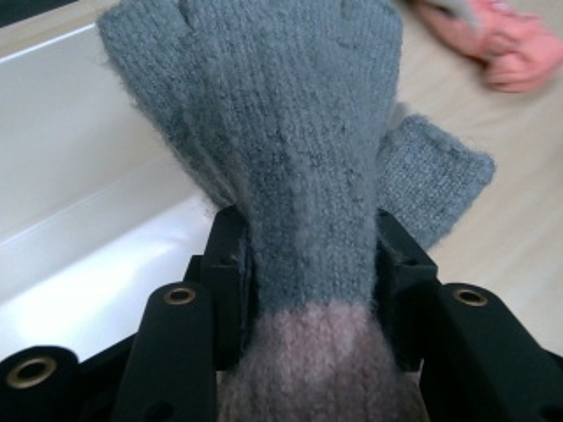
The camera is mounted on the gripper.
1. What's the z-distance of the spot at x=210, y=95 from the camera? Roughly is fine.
Roughly 9 centimetres.
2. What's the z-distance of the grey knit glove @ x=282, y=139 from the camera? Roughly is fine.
Roughly 9 centimetres.
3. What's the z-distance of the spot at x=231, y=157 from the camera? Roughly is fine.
Roughly 9 centimetres.
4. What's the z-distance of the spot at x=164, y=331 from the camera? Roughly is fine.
Roughly 6 centimetres.
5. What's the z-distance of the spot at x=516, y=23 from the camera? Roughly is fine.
Roughly 41 centimetres.
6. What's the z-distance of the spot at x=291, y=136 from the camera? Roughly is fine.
Roughly 9 centimetres.
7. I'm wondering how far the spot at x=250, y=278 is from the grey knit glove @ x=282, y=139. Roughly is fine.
Roughly 3 centimetres.
